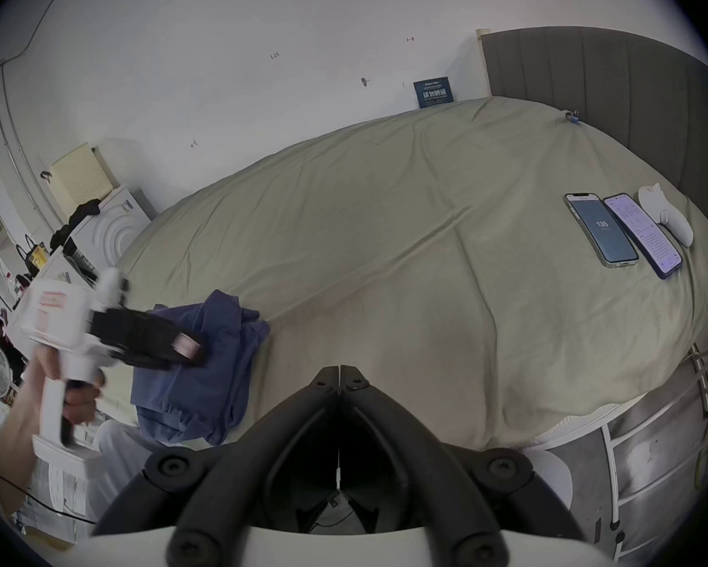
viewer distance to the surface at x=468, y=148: 422 mm
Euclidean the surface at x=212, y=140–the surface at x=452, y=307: 1409 mm
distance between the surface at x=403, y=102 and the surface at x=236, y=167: 956 mm
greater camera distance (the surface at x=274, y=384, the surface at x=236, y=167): The surface at x=236, y=167
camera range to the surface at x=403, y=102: 910 mm
